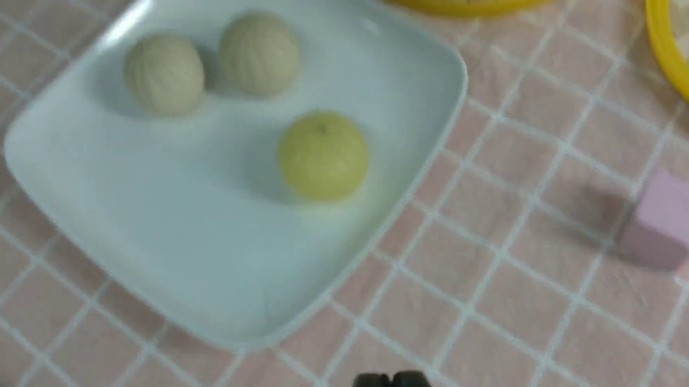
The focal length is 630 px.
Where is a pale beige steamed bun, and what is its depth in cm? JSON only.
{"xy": [163, 61], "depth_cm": 39.0}
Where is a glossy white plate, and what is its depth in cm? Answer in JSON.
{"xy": [160, 190], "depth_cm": 41.0}
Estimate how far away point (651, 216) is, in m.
0.34
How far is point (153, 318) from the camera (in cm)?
38.4
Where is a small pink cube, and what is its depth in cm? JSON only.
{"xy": [662, 237], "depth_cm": 34.0}
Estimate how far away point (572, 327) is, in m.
0.36
